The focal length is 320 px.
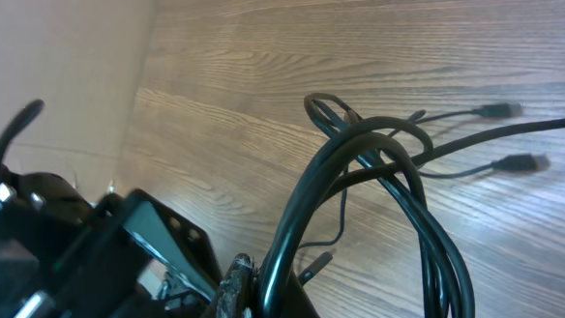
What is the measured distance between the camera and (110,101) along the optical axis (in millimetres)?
898

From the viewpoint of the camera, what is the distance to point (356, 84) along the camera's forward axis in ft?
1.53

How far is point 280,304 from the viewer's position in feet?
0.22

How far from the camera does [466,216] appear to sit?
1.177 ft

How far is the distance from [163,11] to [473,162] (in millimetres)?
884

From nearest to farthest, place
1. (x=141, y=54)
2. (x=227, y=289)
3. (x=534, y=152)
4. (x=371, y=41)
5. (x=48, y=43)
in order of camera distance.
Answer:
(x=227, y=289) < (x=534, y=152) < (x=371, y=41) < (x=48, y=43) < (x=141, y=54)

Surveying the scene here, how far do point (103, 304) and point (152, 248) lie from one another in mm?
54

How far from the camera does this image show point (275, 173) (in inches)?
21.44

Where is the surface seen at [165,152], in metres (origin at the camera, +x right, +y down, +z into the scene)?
(-0.294, -0.017, 0.781)

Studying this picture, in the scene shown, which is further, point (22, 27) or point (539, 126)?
point (22, 27)

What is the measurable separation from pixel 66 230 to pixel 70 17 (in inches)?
32.55

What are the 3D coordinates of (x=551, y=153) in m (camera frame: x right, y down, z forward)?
(0.268, -0.006, 0.321)

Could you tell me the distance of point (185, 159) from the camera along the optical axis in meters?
0.72

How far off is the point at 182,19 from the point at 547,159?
812 millimetres

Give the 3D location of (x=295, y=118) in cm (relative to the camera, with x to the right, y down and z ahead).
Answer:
(2.1, -6.8, 53.1)

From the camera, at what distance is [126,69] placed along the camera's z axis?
904mm

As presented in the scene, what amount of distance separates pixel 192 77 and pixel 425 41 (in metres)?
0.53

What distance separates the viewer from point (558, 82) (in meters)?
0.33

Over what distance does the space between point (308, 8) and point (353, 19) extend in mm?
101

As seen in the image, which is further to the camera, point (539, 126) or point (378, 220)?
point (378, 220)

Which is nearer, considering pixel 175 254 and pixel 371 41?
pixel 175 254

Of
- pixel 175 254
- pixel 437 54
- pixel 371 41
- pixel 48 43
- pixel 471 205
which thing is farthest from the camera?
pixel 48 43

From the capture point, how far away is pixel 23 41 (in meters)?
0.71
